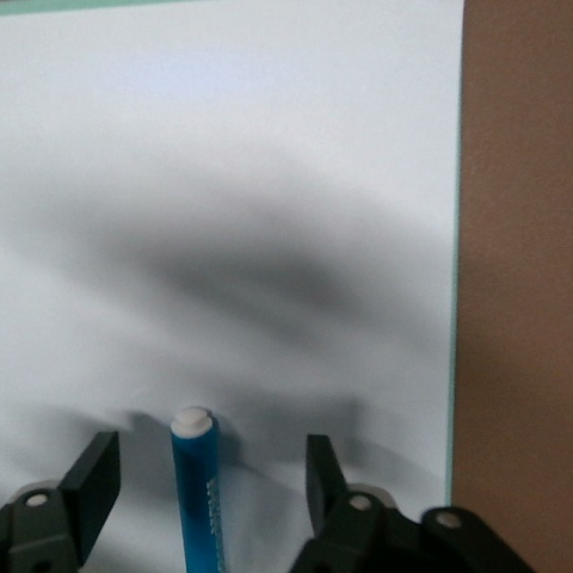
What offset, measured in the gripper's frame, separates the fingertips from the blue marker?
0.3 inches to the left, 0.5 inches down, 0.1 inches forward

